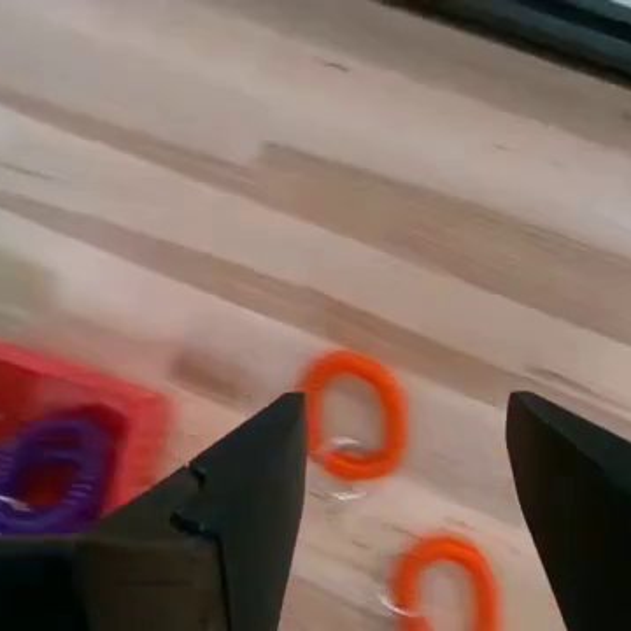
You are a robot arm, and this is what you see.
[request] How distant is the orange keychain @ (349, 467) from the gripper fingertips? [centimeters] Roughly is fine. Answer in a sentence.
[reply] The distance from the fingertips to the orange keychain @ (349, 467) is 14 cm.
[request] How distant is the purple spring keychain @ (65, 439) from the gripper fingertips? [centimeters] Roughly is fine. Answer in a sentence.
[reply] The distance from the fingertips to the purple spring keychain @ (65, 439) is 20 cm.
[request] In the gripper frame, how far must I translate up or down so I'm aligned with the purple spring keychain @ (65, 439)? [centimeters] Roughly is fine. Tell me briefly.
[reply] It's 8 cm down.
